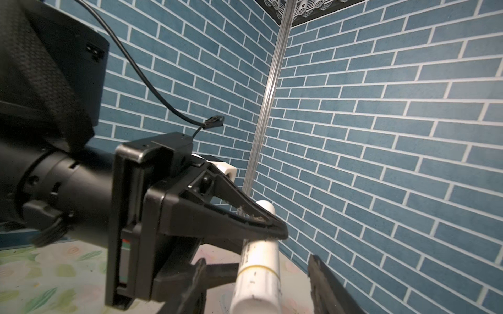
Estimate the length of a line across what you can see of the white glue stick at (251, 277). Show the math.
True size ≈ 2.2 cm
Endpoints: (237, 277), (279, 277)
Size in pixels = 279 − 237 = 42 px
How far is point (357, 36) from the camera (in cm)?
56.3
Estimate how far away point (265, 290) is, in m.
0.084
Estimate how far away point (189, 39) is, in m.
0.564
